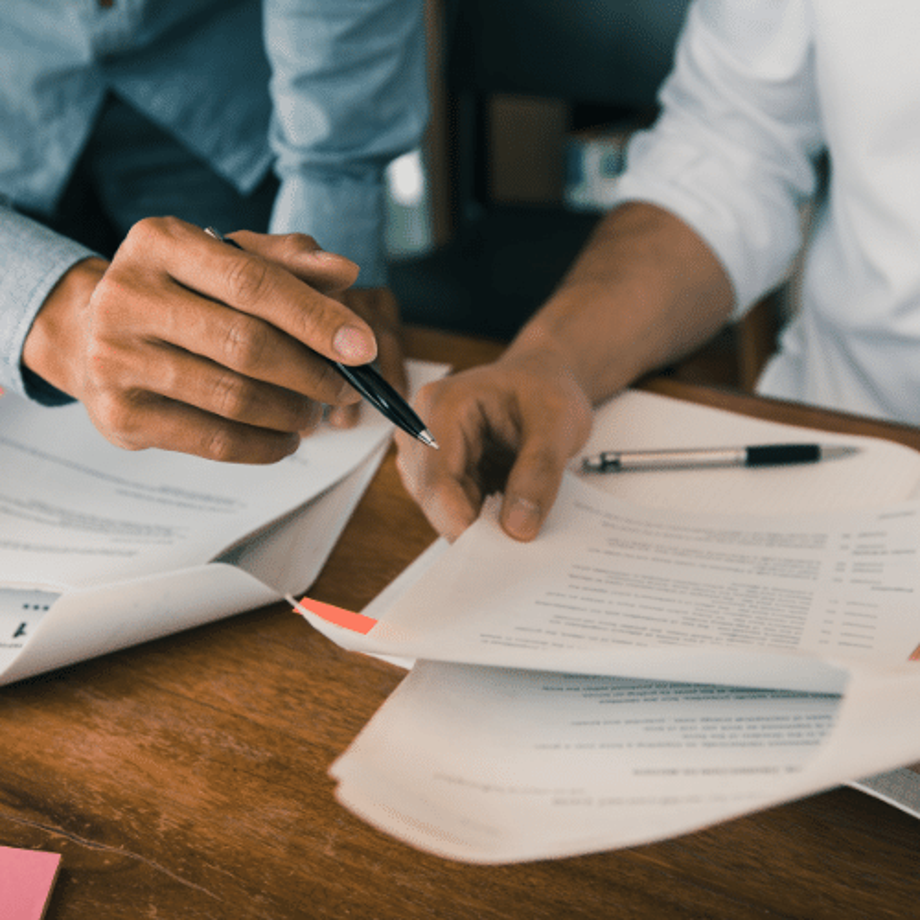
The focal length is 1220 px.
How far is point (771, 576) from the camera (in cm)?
52.4
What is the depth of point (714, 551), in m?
0.55
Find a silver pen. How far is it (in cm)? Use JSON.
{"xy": [718, 455], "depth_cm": 62.7}
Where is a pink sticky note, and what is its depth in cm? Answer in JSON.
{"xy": [339, 615], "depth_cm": 45.4}
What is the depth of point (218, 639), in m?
0.53
